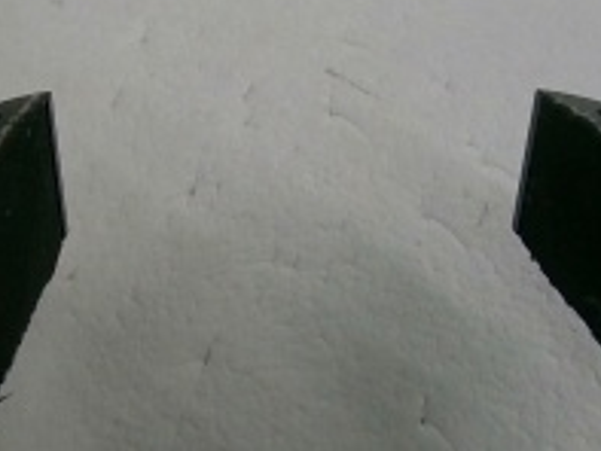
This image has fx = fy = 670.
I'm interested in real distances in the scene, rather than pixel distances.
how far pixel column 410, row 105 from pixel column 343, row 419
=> Roughly 0.068 m in a straight line.
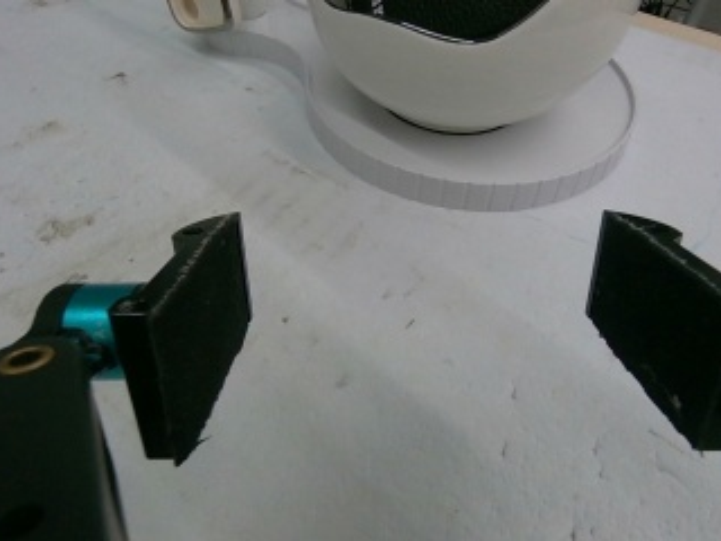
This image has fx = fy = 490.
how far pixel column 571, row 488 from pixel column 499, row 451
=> Roughly 0.022 m in a straight line.
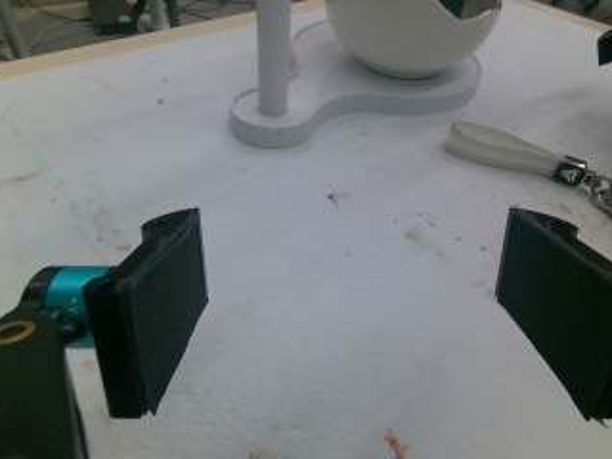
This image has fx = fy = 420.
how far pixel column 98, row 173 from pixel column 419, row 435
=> Roughly 0.219 m in a straight line.
